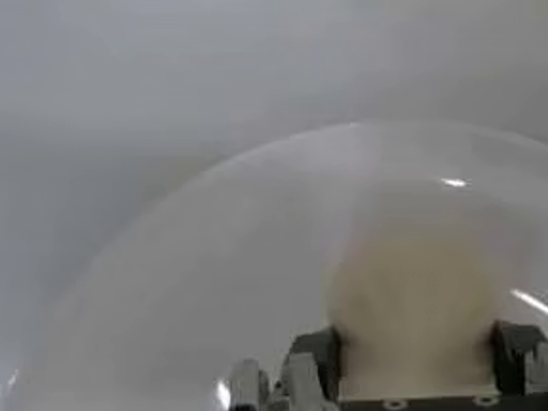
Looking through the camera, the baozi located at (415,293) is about 0.22m away.
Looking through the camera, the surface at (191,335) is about 0.25m away.
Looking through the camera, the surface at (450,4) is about 0.26m away.
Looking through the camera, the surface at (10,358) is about 0.27m away.
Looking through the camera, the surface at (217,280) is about 0.25m away.
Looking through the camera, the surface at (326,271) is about 0.25m away.
